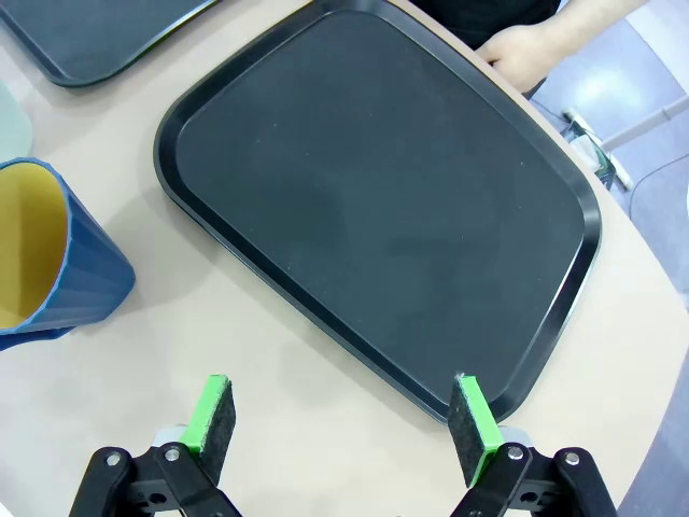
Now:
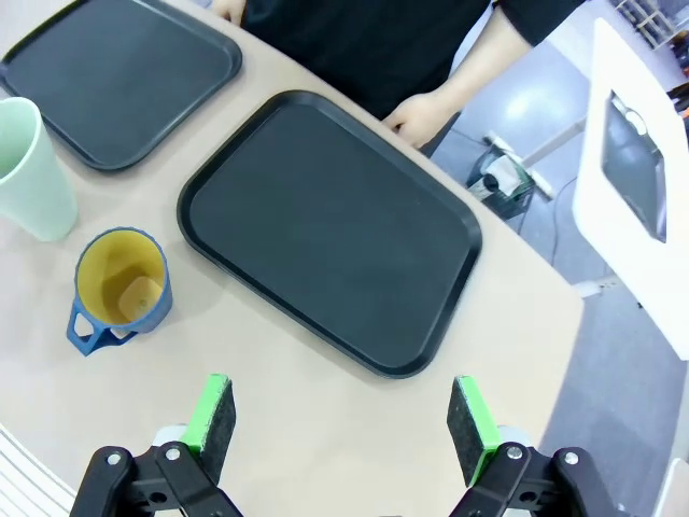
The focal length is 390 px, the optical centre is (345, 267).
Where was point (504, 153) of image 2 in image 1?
[584, 132]
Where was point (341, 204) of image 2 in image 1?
[413, 150]
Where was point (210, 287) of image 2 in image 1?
[193, 261]
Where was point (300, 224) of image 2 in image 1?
[347, 174]
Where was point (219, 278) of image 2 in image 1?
[207, 249]
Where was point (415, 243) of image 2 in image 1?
[514, 223]
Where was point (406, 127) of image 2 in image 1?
[502, 66]
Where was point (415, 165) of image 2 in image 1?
[521, 110]
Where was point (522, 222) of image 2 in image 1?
hidden
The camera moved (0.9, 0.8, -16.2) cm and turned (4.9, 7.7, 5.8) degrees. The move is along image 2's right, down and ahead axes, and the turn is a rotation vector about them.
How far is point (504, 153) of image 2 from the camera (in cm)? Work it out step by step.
In image 1: (584, 132)
Lens distortion: too large to triangulate
Depth by eye ≈ 176.8 cm
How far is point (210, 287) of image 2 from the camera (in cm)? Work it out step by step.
In image 1: (193, 261)
Lens distortion: too large to triangulate
Depth by eye ≈ 39.3 cm
